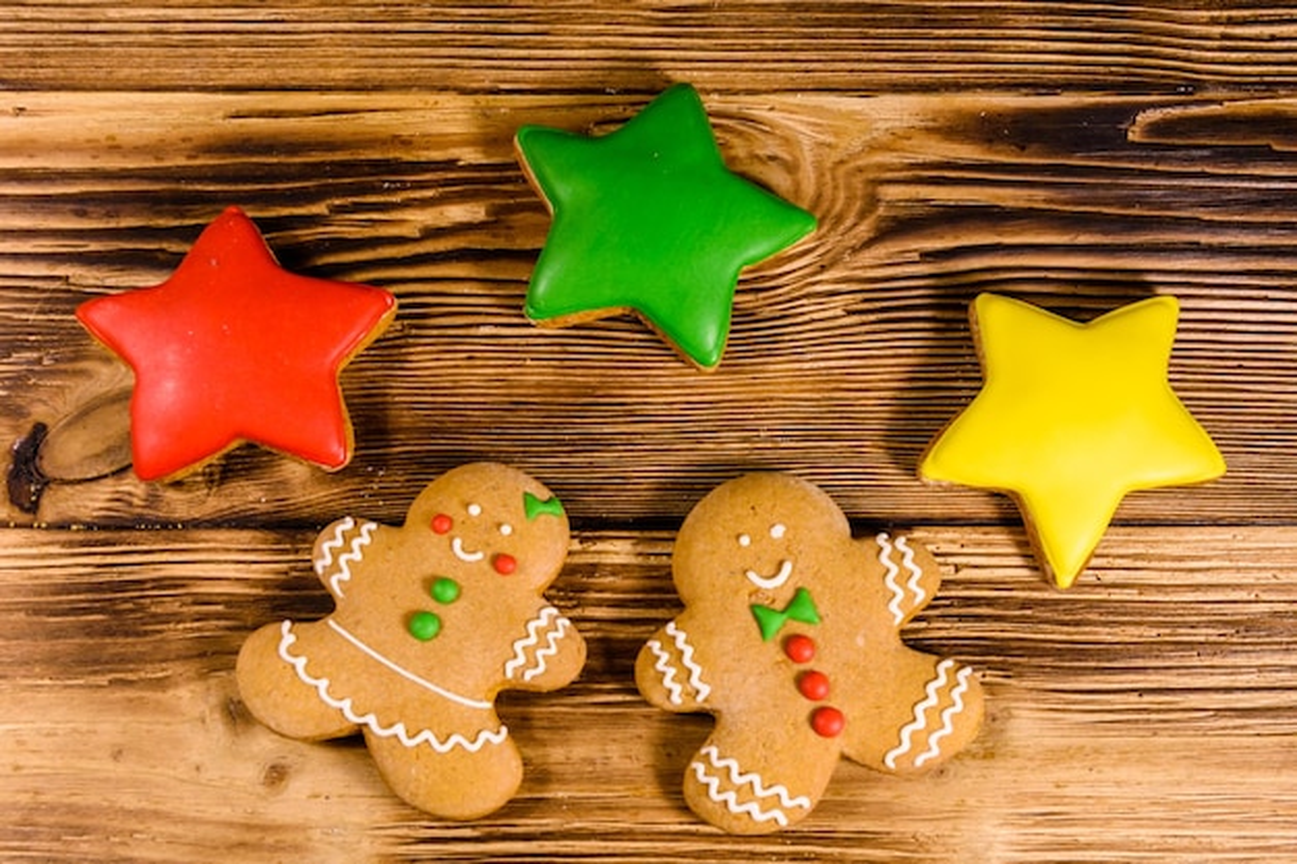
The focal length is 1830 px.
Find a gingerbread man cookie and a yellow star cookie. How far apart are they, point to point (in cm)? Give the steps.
Gingerbread man cookie: pixel (798, 653), depth: about 46.6 cm
Yellow star cookie: pixel (1072, 421), depth: about 46.6 cm
Offset across the image: about 9.1 cm
Depth offset = 46.6 - 46.6 = 0.0 cm
Distance = sqrt(offset across the image^2 + depth offset^2) = sqrt(9.1^2 + 0.0^2) = 9.1 cm
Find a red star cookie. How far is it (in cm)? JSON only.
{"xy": [239, 353], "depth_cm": 46.5}
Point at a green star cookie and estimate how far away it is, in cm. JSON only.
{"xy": [651, 224], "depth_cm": 46.5}
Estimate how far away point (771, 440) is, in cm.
49.3
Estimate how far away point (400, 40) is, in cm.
49.4
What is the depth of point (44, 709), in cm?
48.8
